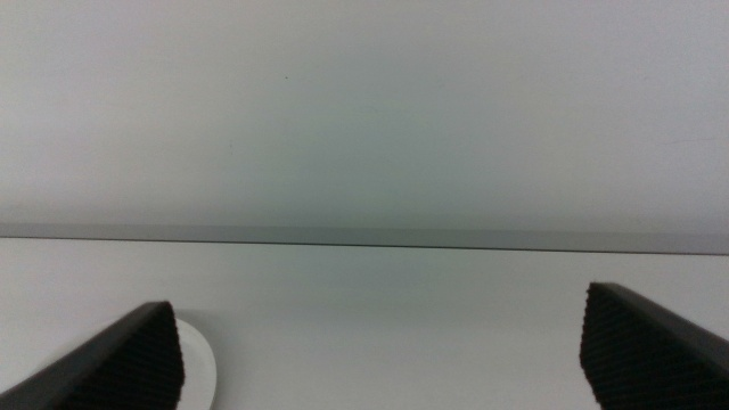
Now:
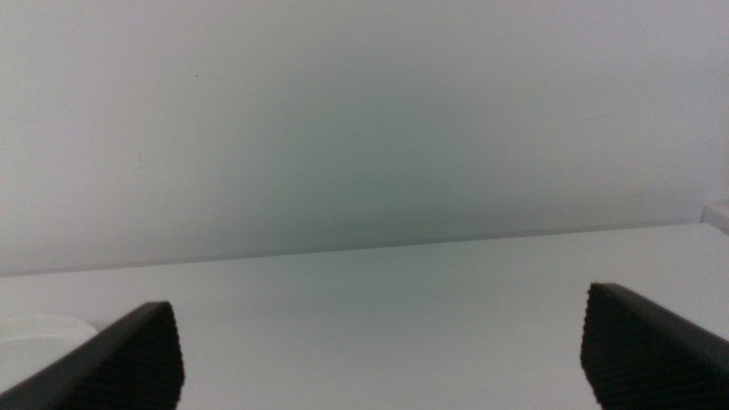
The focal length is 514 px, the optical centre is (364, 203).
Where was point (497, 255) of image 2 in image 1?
[575, 280]
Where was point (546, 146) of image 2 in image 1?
[648, 160]
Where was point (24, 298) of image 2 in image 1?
[153, 287]
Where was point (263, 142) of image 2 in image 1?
[355, 145]
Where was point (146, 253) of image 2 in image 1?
[247, 228]
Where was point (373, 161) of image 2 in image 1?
[461, 165]
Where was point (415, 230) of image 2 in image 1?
[496, 225]
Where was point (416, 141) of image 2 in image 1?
[508, 150]
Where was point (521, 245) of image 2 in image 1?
[601, 268]
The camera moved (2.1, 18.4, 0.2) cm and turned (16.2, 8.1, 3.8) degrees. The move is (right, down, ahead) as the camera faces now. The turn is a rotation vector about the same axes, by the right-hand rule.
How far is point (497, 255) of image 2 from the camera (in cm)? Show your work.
Same point in image 1: (575, 280)
Lens distortion: small
Without the rotation = (575, 280) rotated by (-16.2, -8.1, -3.8) degrees = (517, 419)
Parallax in y = 419 - 255 = 164 px
Pixels from centre = 419 - 203 = 216 px
Depth = (focal length * move down - pixels from centre * move ahead) / parallax = (514 * 18.4 - 216 * 0.2) / 164 = (9457.6 - 43.2) / 164 = 9414.4 / 164 = 57.4 cm
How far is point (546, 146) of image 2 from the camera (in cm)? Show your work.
Same point in image 1: (648, 160)
Lens distortion: small
Without the rotation = (648, 160) rotated by (-16.2, -8.1, -3.8) degrees = (563, 289)
Parallax in y = 289 - 146 = 143 px
Pixels from centre = 289 - 203 = 86 px
Depth = (focal length * move down - pixels from centre * move ahead) / parallax = (514 * 18.4 - 86 * 0.2) / 143 = (9457.6 - 17.2) / 143 = 9440.4 / 143 = 66.0 cm
